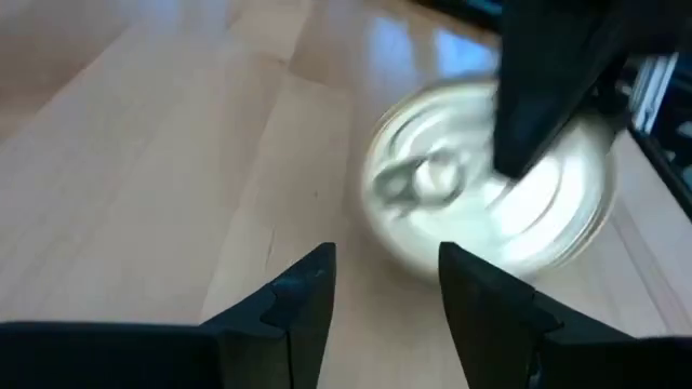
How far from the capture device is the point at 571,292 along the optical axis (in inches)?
6.90

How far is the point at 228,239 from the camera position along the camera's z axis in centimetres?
13.2

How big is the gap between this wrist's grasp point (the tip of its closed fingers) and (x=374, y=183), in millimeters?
28

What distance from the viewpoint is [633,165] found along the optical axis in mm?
272

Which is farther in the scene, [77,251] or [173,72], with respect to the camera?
[173,72]

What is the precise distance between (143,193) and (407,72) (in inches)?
7.33

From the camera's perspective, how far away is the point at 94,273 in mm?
111

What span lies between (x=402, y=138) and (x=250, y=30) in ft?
0.494

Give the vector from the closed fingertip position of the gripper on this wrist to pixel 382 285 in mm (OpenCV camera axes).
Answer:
(3, 16, 31)

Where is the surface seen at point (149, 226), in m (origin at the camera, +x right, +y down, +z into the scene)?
(-0.072, 0.010, 0.126)

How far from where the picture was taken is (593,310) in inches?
6.78

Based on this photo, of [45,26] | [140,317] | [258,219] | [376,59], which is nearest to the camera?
[140,317]

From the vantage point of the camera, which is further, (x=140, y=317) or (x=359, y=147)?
(x=359, y=147)

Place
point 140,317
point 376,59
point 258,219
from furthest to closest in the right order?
point 376,59 → point 258,219 → point 140,317

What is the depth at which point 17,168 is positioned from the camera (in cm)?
12.4

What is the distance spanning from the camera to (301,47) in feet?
0.736

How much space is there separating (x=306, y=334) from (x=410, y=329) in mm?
74

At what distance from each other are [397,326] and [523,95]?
9.2 cm

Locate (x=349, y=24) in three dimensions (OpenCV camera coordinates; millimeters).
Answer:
(1, -131, 263)

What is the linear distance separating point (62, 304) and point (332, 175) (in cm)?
10.9

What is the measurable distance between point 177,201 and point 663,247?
11.13 inches

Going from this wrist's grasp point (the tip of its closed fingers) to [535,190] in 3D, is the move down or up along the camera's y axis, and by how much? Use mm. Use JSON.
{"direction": "up", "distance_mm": 22}

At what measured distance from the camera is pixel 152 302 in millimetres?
111

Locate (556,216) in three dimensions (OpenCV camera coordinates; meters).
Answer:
(0.070, 0.006, 0.118)

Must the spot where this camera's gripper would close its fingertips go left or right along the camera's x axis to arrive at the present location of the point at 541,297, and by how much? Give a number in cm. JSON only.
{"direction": "right", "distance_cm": 2.8}

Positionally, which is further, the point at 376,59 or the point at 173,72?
the point at 376,59

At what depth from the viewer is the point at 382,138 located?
0.125 m
